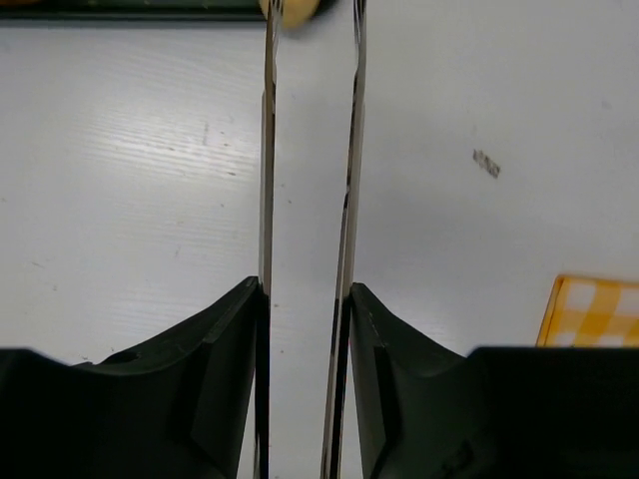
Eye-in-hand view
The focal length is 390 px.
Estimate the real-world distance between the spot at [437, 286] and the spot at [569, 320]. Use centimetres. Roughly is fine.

14 centimetres

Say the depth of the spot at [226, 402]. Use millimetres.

98 millimetres

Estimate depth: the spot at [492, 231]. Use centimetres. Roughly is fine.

35 centimetres

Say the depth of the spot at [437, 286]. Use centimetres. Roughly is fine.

36 centimetres

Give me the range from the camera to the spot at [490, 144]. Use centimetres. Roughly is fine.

33 centimetres

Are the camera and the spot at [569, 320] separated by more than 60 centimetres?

nope

